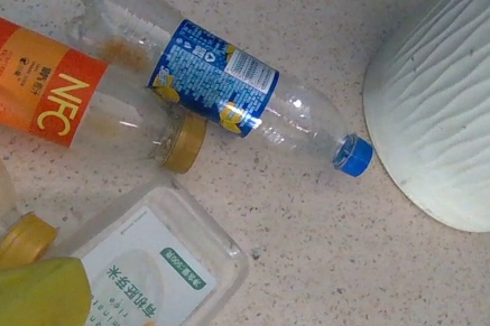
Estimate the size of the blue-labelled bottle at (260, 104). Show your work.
True size ≈ 22.7 cm
Endpoints: (84, 3), (366, 165)
Size in the image = √((366 - 84)² + (165 - 3)²) = 325 px
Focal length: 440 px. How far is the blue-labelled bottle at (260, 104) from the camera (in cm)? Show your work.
Distance = focal length · true size / size in the image = 440 · 22.7 / 325 = 30.7 cm
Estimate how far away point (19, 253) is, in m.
0.217
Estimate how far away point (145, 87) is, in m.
0.287
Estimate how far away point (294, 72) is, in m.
0.396
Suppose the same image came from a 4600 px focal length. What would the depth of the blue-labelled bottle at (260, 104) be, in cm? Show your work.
Distance = focal length · true size / size in the image = 4600 · 22.7 / 325 = 321.3 cm
